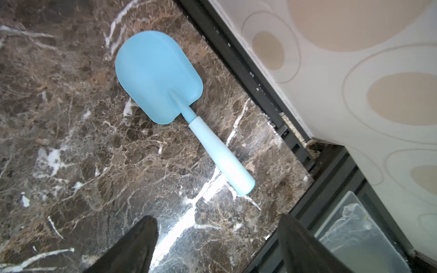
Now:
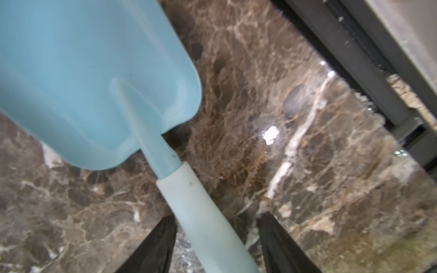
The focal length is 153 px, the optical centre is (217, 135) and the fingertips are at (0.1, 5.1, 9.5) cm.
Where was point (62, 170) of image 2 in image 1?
[129, 118]
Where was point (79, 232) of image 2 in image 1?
[123, 157]
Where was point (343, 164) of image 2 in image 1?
[255, 135]
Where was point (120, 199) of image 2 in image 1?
[155, 139]
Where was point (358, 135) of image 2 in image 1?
[259, 123]
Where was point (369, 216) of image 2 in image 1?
[268, 163]
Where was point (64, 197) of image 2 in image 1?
[124, 133]
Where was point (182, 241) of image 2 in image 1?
[180, 170]
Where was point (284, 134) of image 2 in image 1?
[233, 117]
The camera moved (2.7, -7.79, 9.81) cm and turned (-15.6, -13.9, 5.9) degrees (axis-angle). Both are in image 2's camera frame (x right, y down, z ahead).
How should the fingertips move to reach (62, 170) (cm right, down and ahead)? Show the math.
Match in image 1: (129, 118)
Lens distortion: small
With the camera's turn undone = (129, 118) rotated by (15.6, 13.9, -5.9) degrees = (166, 85)
Shift in x = 166 - 62 = 104 px
Pixels from centre = 166 - 217 = -51 px
Depth = (focal length * move right - pixels from centre * move ahead) / shift = (153 * 2.7 - (-51) * 9.81) / 104 = (413.1 - (-500.31)) / 104 = 913.41 / 104 = 8.8 cm
Right of the camera: about -9.0 cm
Down from the camera: about 1.9 cm
From the fingertips = (right, down, depth) - fingertips = (-9.0, 1.9, 8.8) - (0.1, 5.1, 9.5) = (-9.1, -3.2, -0.7) cm
Would closing now pinch that exact spot? no
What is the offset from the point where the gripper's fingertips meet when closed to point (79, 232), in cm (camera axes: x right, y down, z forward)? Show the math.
Match in image 1: (123, 157)
Lens distortion: small
With the camera's turn undone = (123, 157) rotated by (15.6, 13.9, -5.9) degrees = (169, 122)
Shift in y = 122 - 232 = -110 px
Pixels from centre = 122 - 135 = -13 px
Depth = (focal length * move down - pixels from centre * move ahead) / shift = (153 * (-7.79) - (-13) * 9.81) / (-110) = (-1191.87 - (-127.53)) / (-110) = -1064.34 / (-110) = 9.7 cm
Right of the camera: about -8.8 cm
Down from the camera: about 5.7 cm
From the fingertips = (right, down, depth) - fingertips = (-8.8, 5.7, 9.7) - (0.1, 5.1, 9.5) = (-8.9, 0.6, 0.2) cm
Would closing now pinch that exact spot? no
